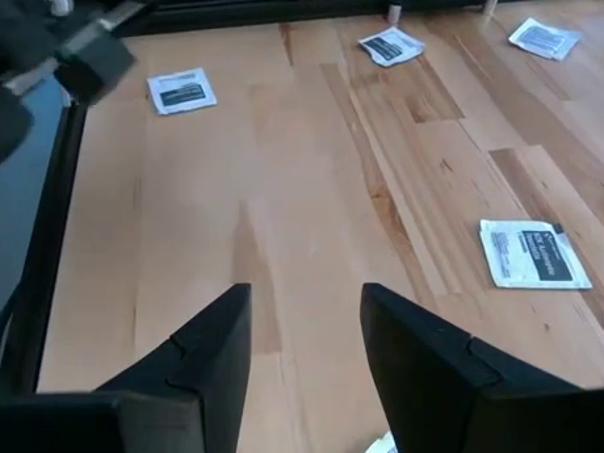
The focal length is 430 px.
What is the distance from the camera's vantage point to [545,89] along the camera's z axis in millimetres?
384

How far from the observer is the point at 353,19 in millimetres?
448

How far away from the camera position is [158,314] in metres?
0.241

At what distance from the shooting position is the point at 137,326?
23.6 cm

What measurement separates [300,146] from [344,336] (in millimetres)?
155

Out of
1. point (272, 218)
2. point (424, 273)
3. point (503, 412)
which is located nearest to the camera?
point (503, 412)

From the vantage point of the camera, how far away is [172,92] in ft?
1.193

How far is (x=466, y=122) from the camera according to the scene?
35.4 cm

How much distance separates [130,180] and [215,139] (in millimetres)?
73

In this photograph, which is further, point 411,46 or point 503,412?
point 411,46

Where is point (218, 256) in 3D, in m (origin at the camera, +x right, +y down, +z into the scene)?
(-0.053, 0.019, 0.267)

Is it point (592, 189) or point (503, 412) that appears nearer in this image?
point (503, 412)

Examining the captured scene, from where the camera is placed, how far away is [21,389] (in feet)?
0.694

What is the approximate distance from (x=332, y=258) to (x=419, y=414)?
0.196 m

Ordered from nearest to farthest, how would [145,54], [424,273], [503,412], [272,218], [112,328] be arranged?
[503,412] < [112,328] < [424,273] < [272,218] < [145,54]

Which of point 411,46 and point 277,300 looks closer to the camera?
point 277,300

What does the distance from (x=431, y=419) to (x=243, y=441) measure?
0.160 metres

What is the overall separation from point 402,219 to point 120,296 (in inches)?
7.36

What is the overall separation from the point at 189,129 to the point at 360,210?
153mm

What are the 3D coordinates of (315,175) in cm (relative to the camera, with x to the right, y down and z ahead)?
(1.0, -3.7, 31.3)

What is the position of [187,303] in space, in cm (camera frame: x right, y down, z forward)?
(-6.8, 4.6, 24.6)

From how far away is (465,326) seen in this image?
0.247m

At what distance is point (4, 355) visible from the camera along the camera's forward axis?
0.221 meters
